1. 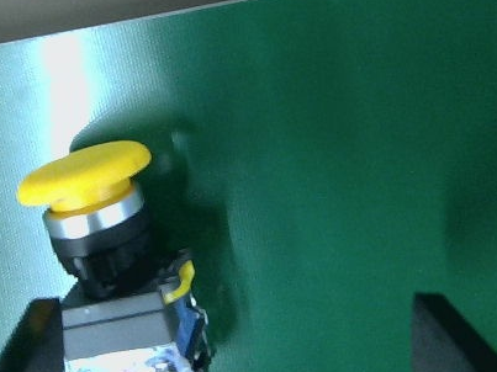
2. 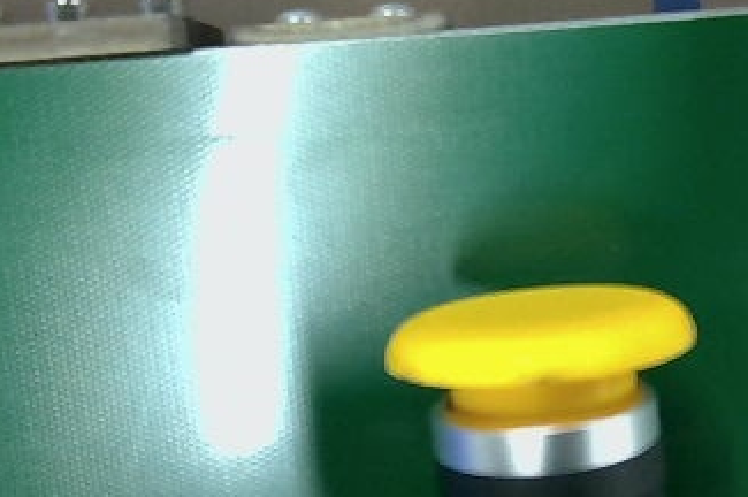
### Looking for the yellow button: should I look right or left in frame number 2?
right

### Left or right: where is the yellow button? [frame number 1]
left

